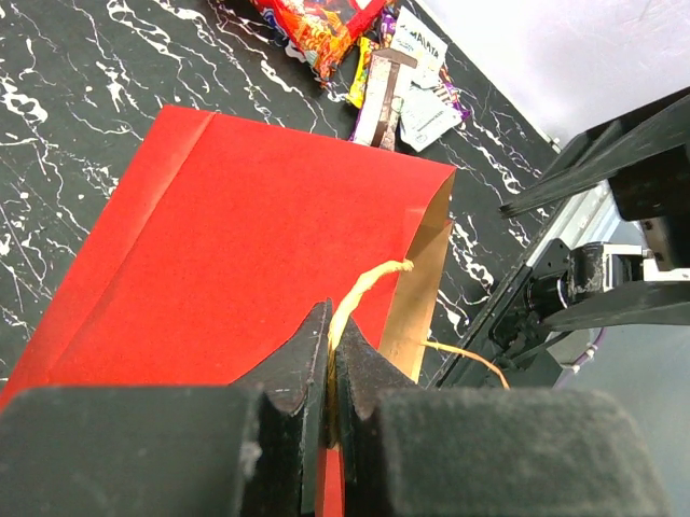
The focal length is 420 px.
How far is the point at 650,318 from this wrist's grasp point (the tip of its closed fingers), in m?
0.17

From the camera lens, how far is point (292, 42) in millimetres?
554

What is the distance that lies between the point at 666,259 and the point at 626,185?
0.05 meters

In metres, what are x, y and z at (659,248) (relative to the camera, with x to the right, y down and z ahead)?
(0.189, -0.008, 0.244)

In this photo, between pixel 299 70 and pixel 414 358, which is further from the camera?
pixel 299 70

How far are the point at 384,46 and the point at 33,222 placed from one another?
459 mm

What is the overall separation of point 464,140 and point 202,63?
36.8cm

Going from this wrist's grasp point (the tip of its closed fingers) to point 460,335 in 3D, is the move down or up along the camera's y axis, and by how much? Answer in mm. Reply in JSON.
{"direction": "down", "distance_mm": 74}

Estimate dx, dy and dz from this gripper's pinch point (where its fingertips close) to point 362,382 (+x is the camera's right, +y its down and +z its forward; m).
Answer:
(0.007, 0.004, -0.069)

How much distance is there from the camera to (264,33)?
0.54m

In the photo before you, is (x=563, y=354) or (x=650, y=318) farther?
(x=563, y=354)

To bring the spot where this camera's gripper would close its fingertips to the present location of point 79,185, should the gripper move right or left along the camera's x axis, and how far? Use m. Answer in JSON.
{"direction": "left", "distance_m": 0.260}

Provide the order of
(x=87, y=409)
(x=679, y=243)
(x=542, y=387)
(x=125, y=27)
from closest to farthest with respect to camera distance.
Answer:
1. (x=87, y=409)
2. (x=679, y=243)
3. (x=125, y=27)
4. (x=542, y=387)

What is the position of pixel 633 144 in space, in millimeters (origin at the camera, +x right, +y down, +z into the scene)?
(140, -55, 197)

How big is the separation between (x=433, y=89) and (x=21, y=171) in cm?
50.0

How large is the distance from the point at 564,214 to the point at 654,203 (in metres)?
0.45

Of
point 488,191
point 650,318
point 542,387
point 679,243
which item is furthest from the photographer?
point 488,191

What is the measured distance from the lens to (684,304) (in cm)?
20.2

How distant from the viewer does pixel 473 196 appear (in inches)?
23.27

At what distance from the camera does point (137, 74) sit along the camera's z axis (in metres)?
0.47

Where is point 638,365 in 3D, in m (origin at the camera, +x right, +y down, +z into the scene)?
(0.443, 0.154, 0.614)

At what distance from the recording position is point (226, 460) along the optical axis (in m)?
0.03

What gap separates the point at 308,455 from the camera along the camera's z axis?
5.4 centimetres

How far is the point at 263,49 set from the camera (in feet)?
1.76

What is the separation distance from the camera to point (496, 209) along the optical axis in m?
0.60

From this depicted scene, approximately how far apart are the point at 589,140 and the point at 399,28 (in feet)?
1.37

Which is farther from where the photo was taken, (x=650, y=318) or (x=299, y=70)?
(x=299, y=70)
